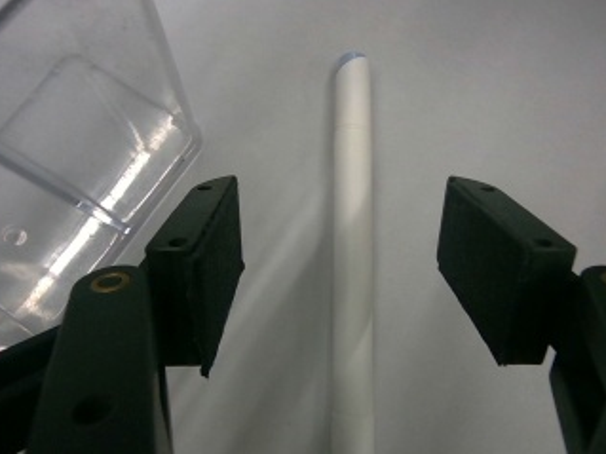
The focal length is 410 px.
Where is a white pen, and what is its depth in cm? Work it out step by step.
Position in the image: (352, 234)
Opposite edges: (335, 255), (373, 255)
Size in the image = 373 - 335 = 38 px
Physical size ≈ 1.2 cm
Depth = focal length × physical size / size in the image = 410 × 1.2 / 38 = 12.9 cm
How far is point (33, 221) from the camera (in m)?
0.134
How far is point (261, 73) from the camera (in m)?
0.152
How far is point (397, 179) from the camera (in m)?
0.149
